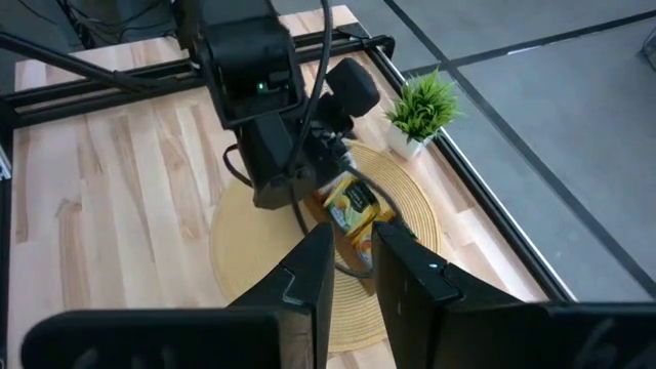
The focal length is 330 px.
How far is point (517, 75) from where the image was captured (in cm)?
216.2

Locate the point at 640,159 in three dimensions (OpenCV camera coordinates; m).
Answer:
(1.770, -0.123, 1.862)

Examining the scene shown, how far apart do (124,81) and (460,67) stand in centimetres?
204.7

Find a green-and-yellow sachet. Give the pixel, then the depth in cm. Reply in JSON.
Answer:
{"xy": [353, 205], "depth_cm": 48.3}

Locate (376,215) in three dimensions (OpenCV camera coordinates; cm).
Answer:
(7.2, 4.9, 47.9)

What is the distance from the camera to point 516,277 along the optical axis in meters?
0.531

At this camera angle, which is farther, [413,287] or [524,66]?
[524,66]

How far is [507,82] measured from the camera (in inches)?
83.06

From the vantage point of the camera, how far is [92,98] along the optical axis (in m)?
0.633

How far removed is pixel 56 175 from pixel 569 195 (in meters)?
2.042

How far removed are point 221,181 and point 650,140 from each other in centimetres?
251.2

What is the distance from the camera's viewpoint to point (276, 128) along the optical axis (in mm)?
299

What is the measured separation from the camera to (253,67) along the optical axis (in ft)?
0.905

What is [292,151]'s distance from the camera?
29.2 centimetres

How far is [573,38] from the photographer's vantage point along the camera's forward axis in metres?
2.442

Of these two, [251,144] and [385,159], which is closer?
[251,144]

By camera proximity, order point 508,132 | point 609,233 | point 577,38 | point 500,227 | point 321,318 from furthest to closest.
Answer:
point 577,38 > point 508,132 > point 609,233 > point 500,227 > point 321,318

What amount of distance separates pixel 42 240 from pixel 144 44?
46.8 cm
